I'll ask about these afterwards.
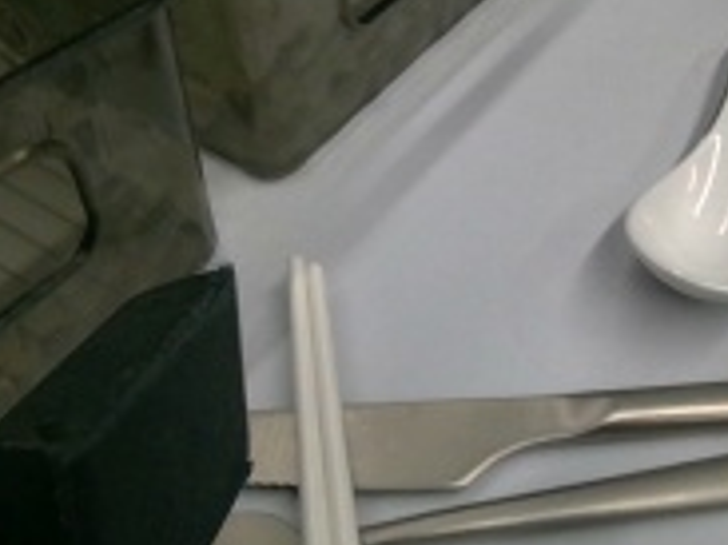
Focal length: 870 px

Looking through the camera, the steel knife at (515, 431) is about 19 cm away.
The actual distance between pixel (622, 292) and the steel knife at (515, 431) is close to 5 cm.
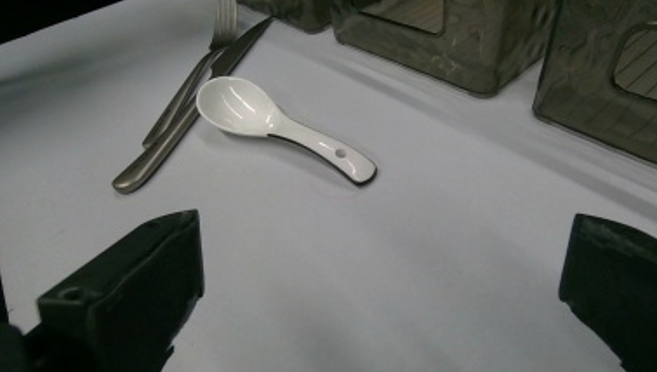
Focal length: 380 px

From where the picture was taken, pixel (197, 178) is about 23 cm away.
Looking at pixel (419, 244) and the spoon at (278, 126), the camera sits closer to pixel (419, 244).
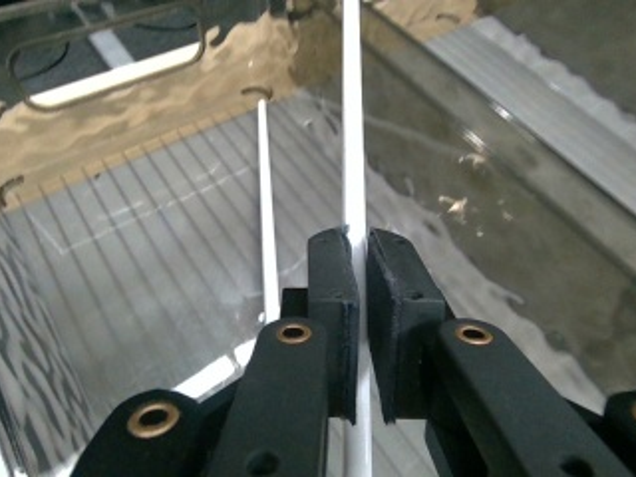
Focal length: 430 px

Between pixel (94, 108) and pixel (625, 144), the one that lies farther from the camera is pixel (625, 144).
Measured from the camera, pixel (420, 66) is 16 cm away.
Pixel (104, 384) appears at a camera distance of 17 cm.
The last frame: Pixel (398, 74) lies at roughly 17 cm from the camera.
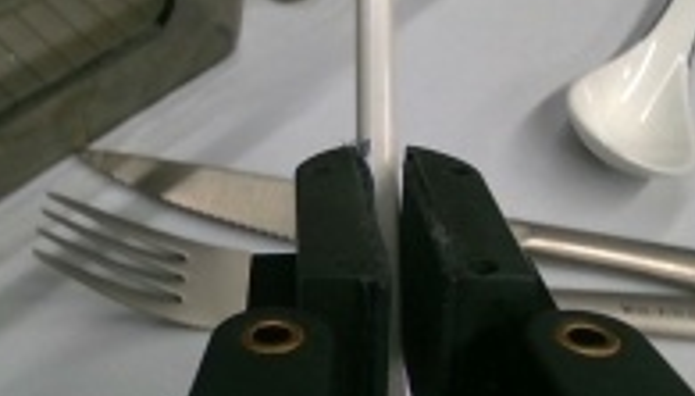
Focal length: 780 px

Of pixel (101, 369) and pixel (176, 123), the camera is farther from pixel (176, 123).
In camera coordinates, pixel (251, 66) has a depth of 25 cm.
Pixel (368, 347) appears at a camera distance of 8 cm.
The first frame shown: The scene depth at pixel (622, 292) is 22 cm.
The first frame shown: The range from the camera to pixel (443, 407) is 20 cm.
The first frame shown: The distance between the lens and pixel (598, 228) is 23 cm.
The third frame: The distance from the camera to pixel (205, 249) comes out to 20 cm.
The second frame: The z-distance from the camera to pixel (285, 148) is 23 cm.
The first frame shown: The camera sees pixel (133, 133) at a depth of 19 cm.
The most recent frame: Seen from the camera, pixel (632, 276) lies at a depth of 23 cm.
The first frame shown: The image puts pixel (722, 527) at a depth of 18 cm.
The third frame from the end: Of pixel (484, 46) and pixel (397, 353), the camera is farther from pixel (484, 46).
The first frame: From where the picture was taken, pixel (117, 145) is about 19 cm away.
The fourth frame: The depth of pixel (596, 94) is 25 cm.
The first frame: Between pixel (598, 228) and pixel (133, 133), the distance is 12 cm.
